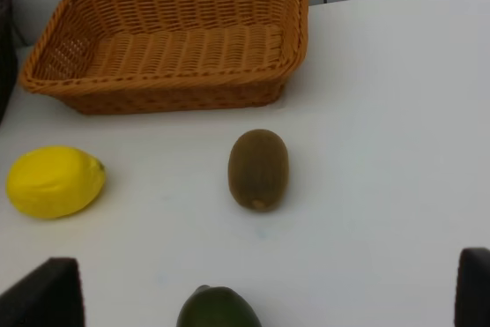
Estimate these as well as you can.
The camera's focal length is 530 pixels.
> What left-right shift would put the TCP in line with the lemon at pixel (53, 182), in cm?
Left 17.0 centimeters.
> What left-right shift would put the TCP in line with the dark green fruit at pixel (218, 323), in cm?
Left 2.5 centimeters.
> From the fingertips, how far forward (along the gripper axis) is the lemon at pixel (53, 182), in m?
Approx. 0.307 meters.
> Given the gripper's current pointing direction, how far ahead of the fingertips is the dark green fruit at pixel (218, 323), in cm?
Approx. 17.5 centimeters.
